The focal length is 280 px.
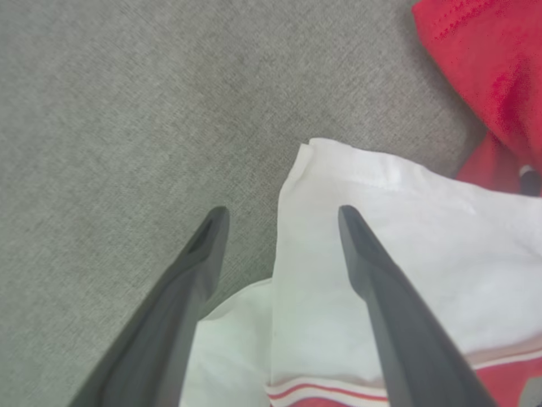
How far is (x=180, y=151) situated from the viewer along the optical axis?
0.14m

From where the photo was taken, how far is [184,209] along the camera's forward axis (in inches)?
5.65

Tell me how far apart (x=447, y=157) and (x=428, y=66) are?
0.05 m

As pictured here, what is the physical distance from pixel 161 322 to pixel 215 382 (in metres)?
0.12

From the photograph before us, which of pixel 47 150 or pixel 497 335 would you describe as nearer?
pixel 497 335

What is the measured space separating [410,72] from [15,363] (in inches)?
10.53

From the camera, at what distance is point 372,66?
0.13 m

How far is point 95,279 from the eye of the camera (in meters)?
0.15

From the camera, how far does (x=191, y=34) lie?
0.438 feet

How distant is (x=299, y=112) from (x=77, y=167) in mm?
115

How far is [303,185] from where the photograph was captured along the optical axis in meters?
0.13

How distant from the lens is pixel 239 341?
15.2cm

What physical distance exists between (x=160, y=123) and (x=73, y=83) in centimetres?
4.9

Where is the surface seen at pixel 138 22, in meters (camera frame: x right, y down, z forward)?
(-0.065, -0.089, 0.135)

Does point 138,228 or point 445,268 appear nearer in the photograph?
point 445,268

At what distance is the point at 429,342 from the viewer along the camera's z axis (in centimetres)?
5.6

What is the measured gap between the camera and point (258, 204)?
0.14m

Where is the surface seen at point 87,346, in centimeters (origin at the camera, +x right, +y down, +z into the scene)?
(-9.9, 7.8, 15.6)

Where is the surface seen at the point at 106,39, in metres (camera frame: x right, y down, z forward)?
(-0.081, -0.081, 0.137)

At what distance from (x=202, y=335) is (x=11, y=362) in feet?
0.37

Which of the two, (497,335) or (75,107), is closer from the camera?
(497,335)
